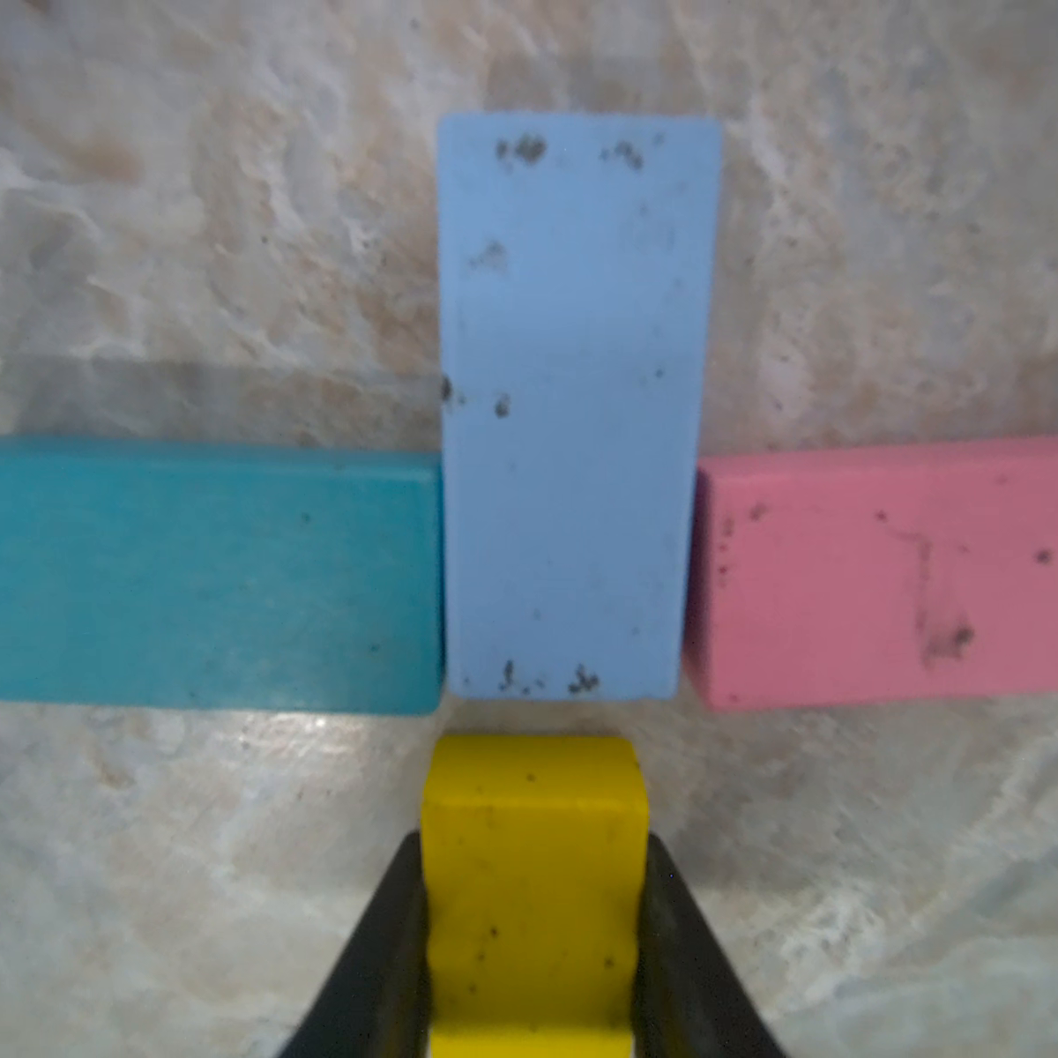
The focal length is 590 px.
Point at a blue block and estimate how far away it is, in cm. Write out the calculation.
Position in the image: (577, 404)
Opposite edges: (442, 404), (700, 409)
Size in pixels = sqrt((700 - 442)^2 + (409 - 404)^2) = 258 px
True size ≈ 2.9 cm
Distance from the camera = focal length * true size / size in pixels = 590 * 2.9 / 258 = 6.6 cm
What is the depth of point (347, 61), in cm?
7.0
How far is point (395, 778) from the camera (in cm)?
9.4
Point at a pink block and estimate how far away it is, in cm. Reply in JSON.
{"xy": [957, 567], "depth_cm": 7.1}
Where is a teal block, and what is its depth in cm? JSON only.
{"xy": [189, 571], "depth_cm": 7.0}
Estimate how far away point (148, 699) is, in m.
0.07
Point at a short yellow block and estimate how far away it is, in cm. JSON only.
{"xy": [534, 880], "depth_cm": 7.8}
